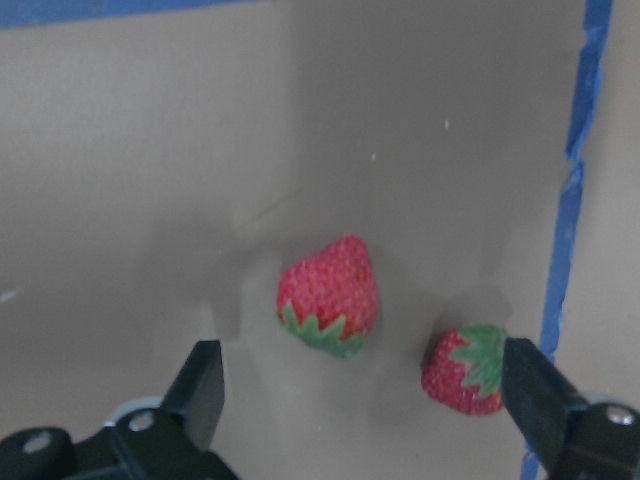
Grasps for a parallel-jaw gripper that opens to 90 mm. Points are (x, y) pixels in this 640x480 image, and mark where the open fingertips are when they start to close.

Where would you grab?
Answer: [[244, 321], [399, 245]]

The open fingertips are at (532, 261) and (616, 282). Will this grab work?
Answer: No

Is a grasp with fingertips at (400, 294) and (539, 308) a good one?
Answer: No

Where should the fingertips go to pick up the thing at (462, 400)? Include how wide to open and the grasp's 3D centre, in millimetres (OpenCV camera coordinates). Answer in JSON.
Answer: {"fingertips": [[401, 350], [503, 356]], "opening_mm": 46, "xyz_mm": [48, 44, 180]}

